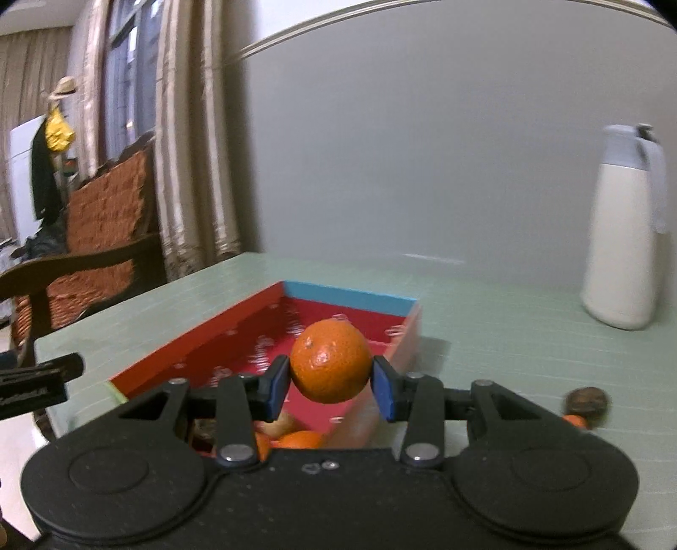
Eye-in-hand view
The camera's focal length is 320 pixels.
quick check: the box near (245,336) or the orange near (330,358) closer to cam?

The orange.

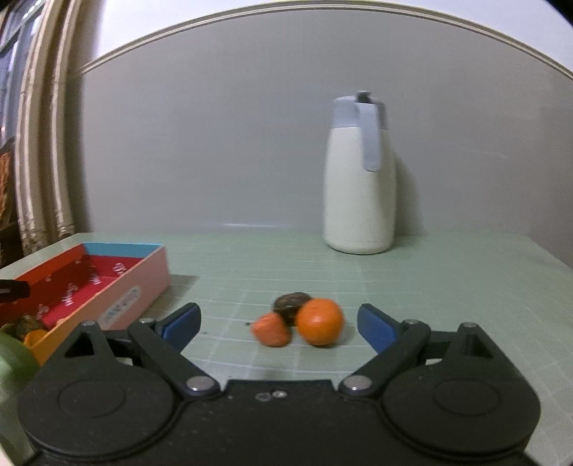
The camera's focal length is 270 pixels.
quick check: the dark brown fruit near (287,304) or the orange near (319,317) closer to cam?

The orange.

